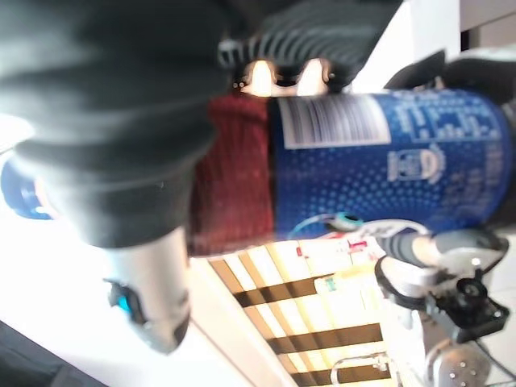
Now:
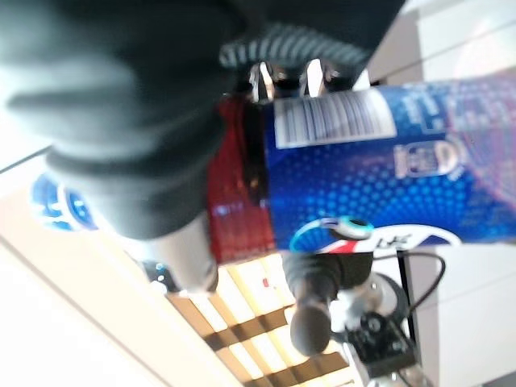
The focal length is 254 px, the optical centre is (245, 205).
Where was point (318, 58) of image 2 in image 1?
on the gripper
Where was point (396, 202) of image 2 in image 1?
moved
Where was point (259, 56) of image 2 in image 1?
on the gripper
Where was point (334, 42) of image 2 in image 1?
on the gripper
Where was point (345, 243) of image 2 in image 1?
moved
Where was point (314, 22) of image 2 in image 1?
on the gripper
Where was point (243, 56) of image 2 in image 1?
on the gripper
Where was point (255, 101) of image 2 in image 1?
on the gripper
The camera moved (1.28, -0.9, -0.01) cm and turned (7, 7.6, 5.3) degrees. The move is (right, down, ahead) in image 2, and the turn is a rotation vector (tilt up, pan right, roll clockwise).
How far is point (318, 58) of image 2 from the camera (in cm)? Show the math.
Match in image 1: it moves with the camera, so can't triangulate
Estimated depth ≈ 7.9 cm
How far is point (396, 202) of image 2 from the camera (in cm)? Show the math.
Match in image 1: it moved, so can't triangulate
Estimated depth ≈ 7.7 cm
